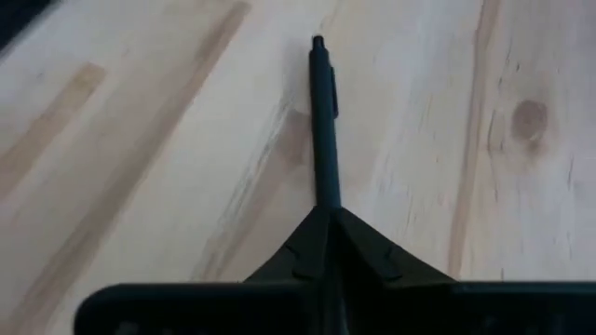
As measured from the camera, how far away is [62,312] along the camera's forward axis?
0.103 meters

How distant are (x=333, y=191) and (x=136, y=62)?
0.112 metres

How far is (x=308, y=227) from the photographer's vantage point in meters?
0.086

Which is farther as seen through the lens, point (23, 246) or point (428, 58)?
point (428, 58)

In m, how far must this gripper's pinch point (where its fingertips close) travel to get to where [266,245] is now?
0.027

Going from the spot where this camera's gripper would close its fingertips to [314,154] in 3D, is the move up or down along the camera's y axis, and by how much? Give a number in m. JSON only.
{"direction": "up", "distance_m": 0.025}

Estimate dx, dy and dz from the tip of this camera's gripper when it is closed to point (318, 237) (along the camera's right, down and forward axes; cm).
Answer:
(-0.6, 0.0, -3.0)

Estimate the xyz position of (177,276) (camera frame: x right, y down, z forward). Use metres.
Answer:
(-0.046, 0.039, 0.109)

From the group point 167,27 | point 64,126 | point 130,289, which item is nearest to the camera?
point 130,289

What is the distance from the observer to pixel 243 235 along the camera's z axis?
0.380ft

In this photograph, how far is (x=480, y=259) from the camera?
0.385 feet

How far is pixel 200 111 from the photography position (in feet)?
0.443

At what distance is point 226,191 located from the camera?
0.122m

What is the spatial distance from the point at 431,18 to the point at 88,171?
0.611ft

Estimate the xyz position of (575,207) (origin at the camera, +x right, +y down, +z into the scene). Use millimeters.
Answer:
(117, 17, 128)

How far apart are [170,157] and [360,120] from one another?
3.34 inches

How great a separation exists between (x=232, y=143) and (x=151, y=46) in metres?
0.069

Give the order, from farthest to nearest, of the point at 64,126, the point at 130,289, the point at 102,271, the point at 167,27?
the point at 167,27
the point at 64,126
the point at 102,271
the point at 130,289

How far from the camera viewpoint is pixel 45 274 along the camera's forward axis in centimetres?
10.7

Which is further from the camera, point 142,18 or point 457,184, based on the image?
point 142,18

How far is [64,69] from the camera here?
0.140 m

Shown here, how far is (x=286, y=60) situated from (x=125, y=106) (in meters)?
0.077

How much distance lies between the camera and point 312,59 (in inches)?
5.71

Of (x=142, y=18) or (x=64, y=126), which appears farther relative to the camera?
(x=142, y=18)

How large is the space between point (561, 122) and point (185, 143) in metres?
0.177

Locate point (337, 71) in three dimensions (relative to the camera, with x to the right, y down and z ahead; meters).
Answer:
(0.017, -0.048, 0.149)

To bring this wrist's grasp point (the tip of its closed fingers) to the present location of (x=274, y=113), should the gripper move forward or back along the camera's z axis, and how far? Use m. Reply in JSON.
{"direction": "forward", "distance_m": 0.028}
